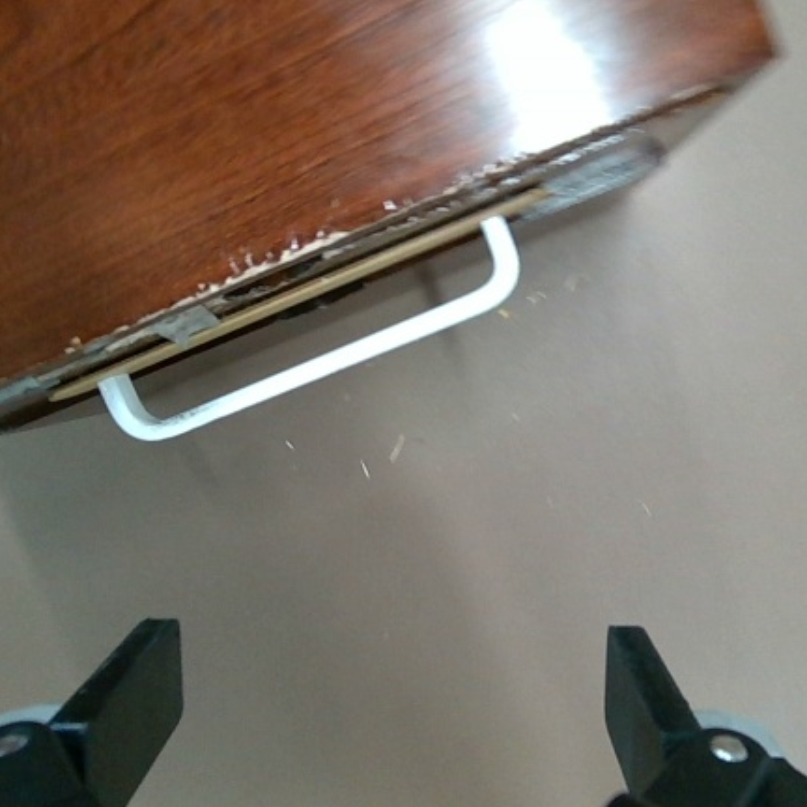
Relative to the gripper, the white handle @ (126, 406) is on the left.
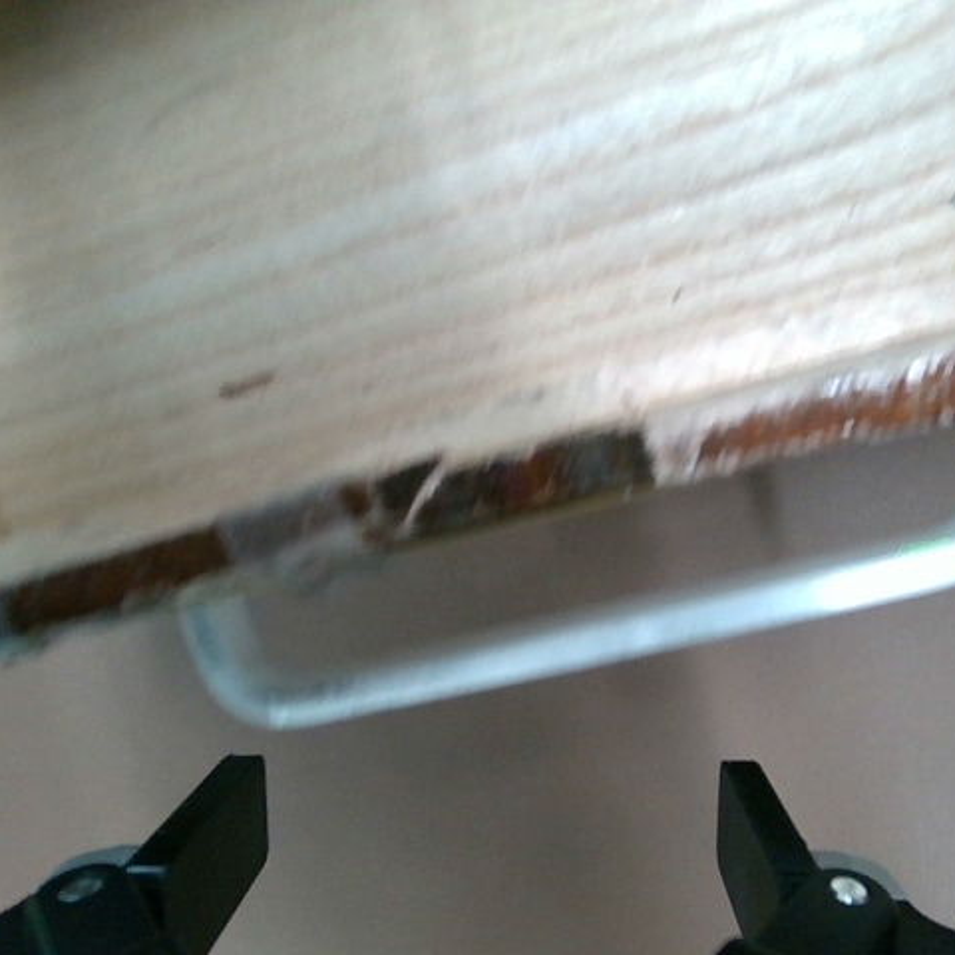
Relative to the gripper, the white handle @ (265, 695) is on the left.
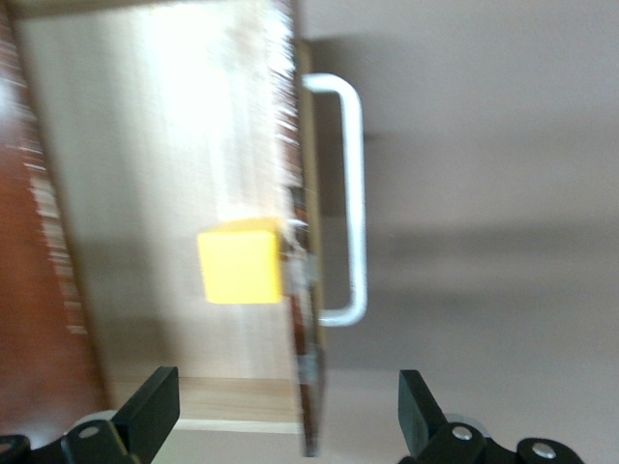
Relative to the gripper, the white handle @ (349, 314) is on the right.
